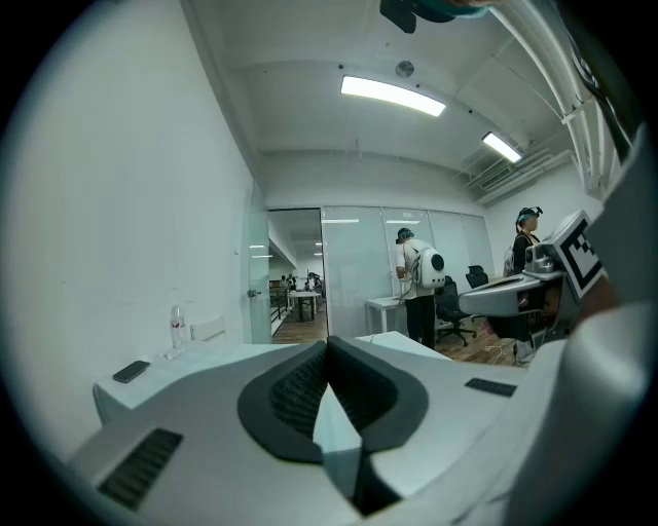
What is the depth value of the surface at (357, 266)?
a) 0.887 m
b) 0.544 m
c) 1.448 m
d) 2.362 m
d
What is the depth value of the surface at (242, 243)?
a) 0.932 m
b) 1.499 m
b
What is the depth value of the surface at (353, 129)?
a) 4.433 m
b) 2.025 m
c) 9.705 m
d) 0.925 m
b
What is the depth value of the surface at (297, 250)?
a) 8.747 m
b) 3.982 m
b
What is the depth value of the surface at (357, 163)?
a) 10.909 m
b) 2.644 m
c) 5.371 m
b
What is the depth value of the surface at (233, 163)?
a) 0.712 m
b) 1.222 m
b
